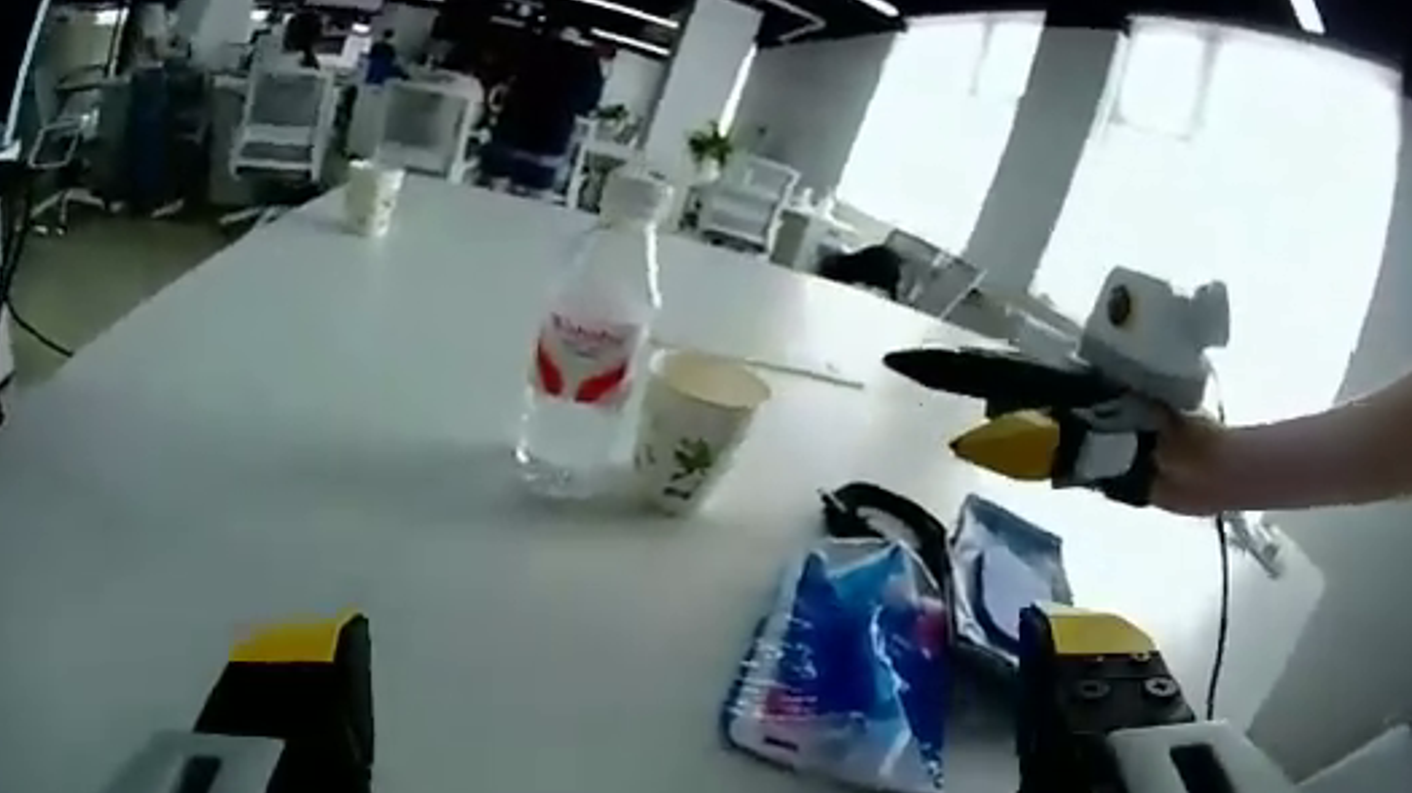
<question>Estimate the distance between the camera and the small cup at x=372, y=186. (Unit: centimetres)</question>
<answer>56.8 cm</answer>
<question>Compare the depth of the paper cup at x=689, y=447 and the crinkled blue plastic packet at x=840, y=694. Which is farther?</question>
<answer>The paper cup</answer>
<question>Tell me if the paper cup at x=689, y=447 would slide into a 12 cm opening without touching the sides. Answer yes or no.</question>
<answer>Yes</answer>
<question>What's the span of the paper cup at x=689, y=447 along its longest direction? (Unit: centimetres)</question>
<answer>9.6 cm</answer>
